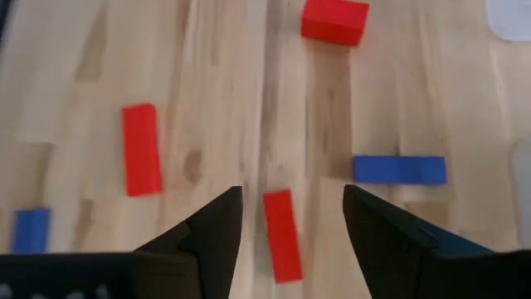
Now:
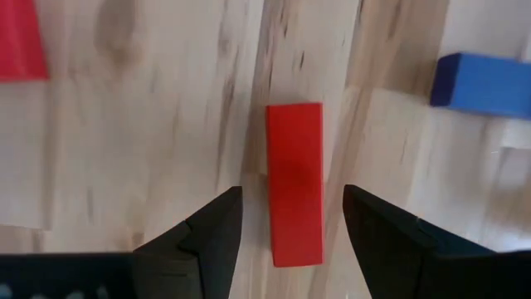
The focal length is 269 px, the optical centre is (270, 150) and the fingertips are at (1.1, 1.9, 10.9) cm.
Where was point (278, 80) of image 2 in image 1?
[269, 180]
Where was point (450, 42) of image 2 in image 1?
[357, 150]
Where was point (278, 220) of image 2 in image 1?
[274, 255]
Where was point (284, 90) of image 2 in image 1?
[273, 184]
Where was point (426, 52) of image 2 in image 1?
[346, 156]
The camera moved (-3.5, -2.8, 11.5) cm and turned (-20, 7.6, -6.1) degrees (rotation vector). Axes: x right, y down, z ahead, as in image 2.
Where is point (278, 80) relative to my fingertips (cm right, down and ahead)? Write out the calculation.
Match in image 1: (269, 180)
Lens distortion: small
Corrected for the turn = (269, 180) rotated by (20, -7.6, 6.1) degrees = (234, 82)
Disparity in x = 234 - 278 = -44 px
Pixels from centre = 234 - 270 = -36 px
Depth = (focal length * move right - pixels from centre * move ahead) / disparity = (269 * (-3.5) - (-36) * 11.5) / (-44) = (-941.5 - (-414)) / (-44) = -527.5 / (-44) = 12.0 cm
Right of the camera = (x - centre x) * depth / focal length = (278 - 270) * 12.0 / 269 = 0.4 cm
Down from the camera = (y - centre y) * depth / focal length = (80 - 150) * 12.0 / 269 = -3.1 cm
Offset = (right, down, depth) - fingertips = (0.4, -3.1, 12.0) - (1.1, 1.9, 10.9) = (-0.7, -5.0, 1.1) cm
Between the fingers? no
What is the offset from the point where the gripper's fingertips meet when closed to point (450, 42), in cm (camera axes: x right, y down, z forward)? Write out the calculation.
Match in image 1: (357, 150)
Lens distortion: small
Corrected for the turn = (357, 150) rotated by (20, -7.6, 6.1) degrees = (327, 62)
Disparity in x = 327 - 450 = -123 px
Pixels from centre = 327 - 270 = 57 px
Depth = (focal length * move right - pixels from centre * move ahead) / disparity = (269 * (-3.5) - 57 * 11.5) / (-123) = (-941.5 - 655.5) / (-123) = -1597 / (-123) = 13.0 cm
Right of the camera = (x - centre x) * depth / focal length = (450 - 270) * 13.0 / 269 = 8.7 cm
Down from the camera = (y - centre y) * depth / focal length = (42 - 150) * 13.0 / 269 = -5.2 cm
Offset = (right, down, depth) - fingertips = (8.7, -5.2, 13.0) - (1.1, 1.9, 10.9) = (7.6, -7.1, 2.1) cm
Between the fingers? no
